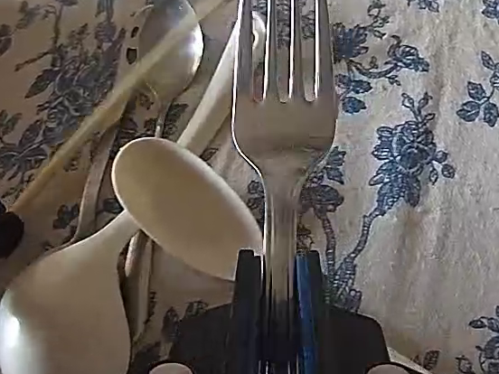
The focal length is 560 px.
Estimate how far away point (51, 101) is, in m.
0.233
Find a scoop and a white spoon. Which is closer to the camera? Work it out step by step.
Scoop: pixel (192, 214), depth ≈ 18.3 cm
White spoon: pixel (61, 332), depth ≈ 15.5 cm
Compare the depths: 15.5 < 18.3
Answer: white spoon
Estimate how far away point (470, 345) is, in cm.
16.1
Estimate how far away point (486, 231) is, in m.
0.179
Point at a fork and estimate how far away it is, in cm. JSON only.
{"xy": [282, 132], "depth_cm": 14.1}
